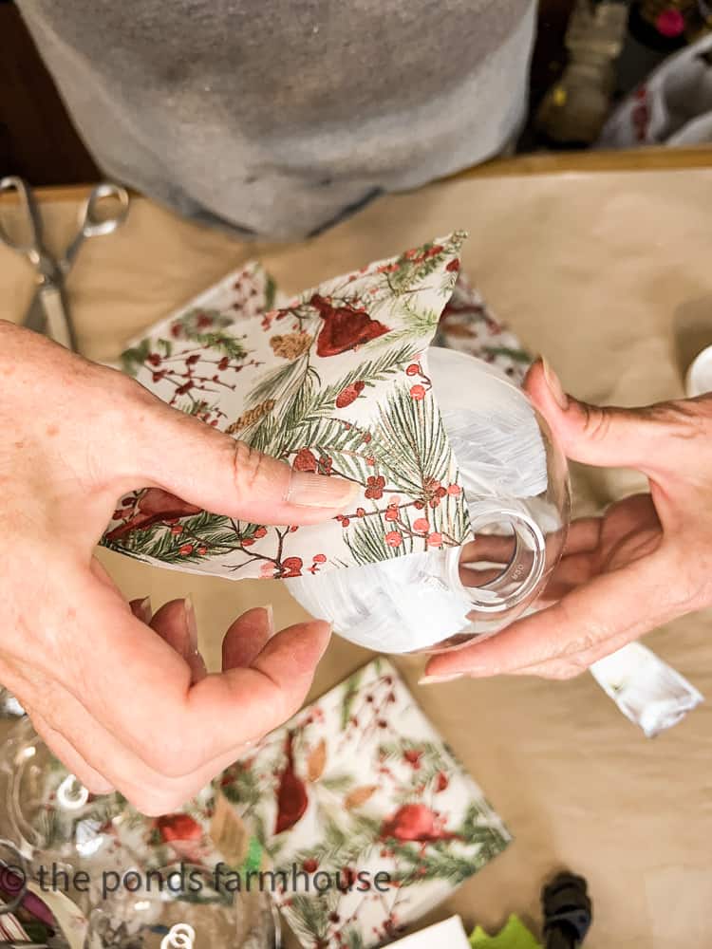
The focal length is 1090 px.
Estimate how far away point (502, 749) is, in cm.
39.6
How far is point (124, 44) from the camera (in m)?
0.34
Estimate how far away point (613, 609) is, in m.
0.35
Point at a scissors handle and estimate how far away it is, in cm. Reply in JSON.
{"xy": [97, 217], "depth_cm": 45.1}
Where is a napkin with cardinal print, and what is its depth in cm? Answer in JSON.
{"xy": [309, 415], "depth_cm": 27.6}
